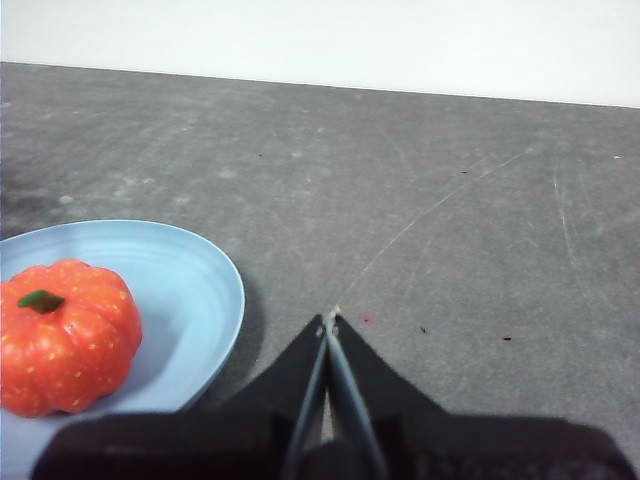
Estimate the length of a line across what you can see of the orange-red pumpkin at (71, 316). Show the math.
True size ≈ 7.7 cm
Endpoints: (71, 259), (71, 412)
Apparent size = 412 - 259 = 153 px
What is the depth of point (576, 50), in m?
0.659
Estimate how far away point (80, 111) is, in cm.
58.6
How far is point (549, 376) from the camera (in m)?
0.264
